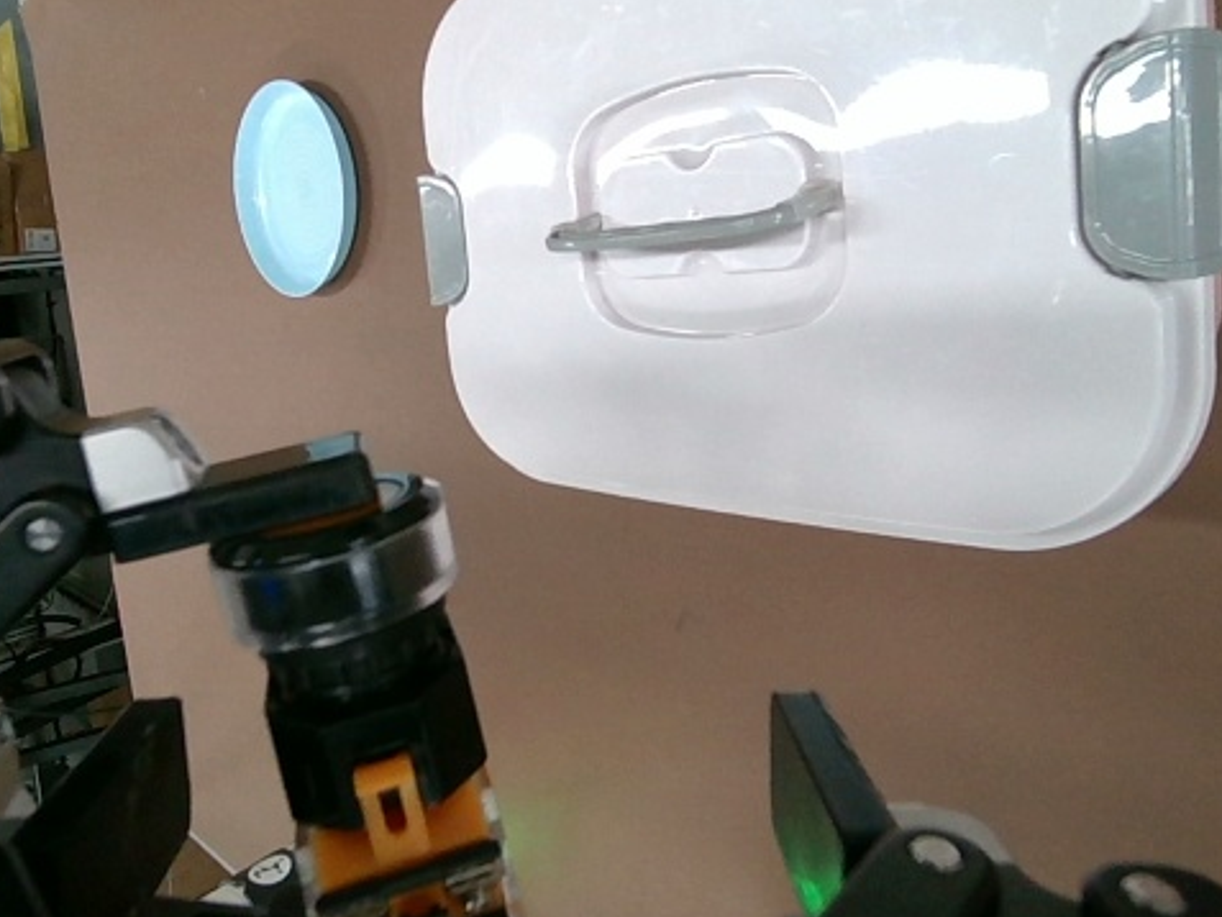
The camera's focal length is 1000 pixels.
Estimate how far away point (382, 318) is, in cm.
81.3
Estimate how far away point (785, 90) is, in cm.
34.2
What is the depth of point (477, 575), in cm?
77.3
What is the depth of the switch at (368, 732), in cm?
19.3
